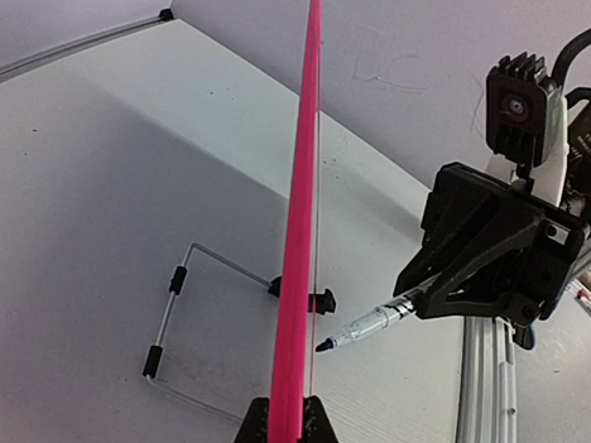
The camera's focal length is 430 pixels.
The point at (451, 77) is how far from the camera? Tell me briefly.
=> Maybe 0.723 metres.
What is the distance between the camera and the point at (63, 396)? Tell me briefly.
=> Around 0.280 metres.
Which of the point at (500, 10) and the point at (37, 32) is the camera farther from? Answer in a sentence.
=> The point at (500, 10) is more distant.
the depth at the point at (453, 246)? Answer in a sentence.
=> Its depth is about 0.215 metres.
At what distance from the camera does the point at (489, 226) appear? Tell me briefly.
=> Estimated at 0.210 metres.
